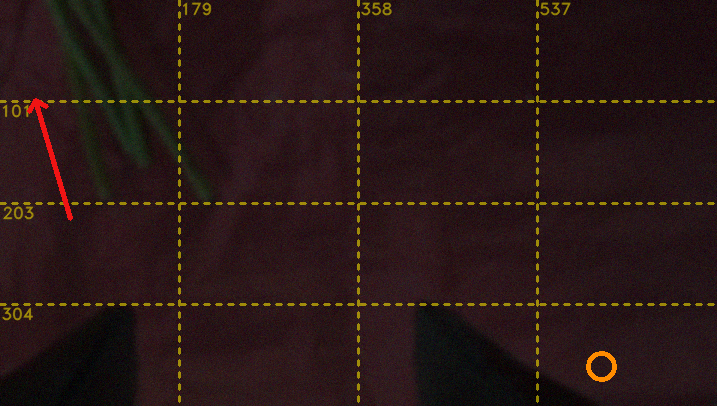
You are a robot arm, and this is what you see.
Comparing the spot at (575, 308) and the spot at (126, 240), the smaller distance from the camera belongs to the spot at (575, 308).
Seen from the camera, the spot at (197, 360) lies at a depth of 12.4 inches.
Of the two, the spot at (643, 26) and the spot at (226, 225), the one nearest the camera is the spot at (643, 26).
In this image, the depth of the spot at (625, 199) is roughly 9.2 inches.
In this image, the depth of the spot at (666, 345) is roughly 9.5 inches.
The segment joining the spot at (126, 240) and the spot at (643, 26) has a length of 7.9 inches.
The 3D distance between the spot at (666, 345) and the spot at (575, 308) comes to 1.1 inches.
